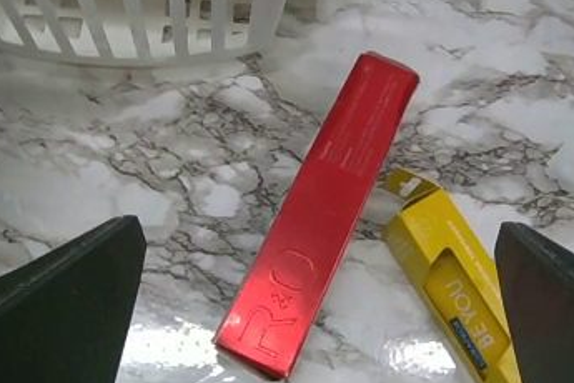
Q1. The red carton at (263,332): which way does the yellow Curaprox carton at (430,237) have to move to get there, right or left?
A1. left

Q2. From this view, does the red carton at (263,332) appear wider than 20 mm?
A2. yes

Q3. If someone slid the red carton at (263,332) over to the yellow Curaprox carton at (430,237), would it travel up or down in the frame?
A3. up

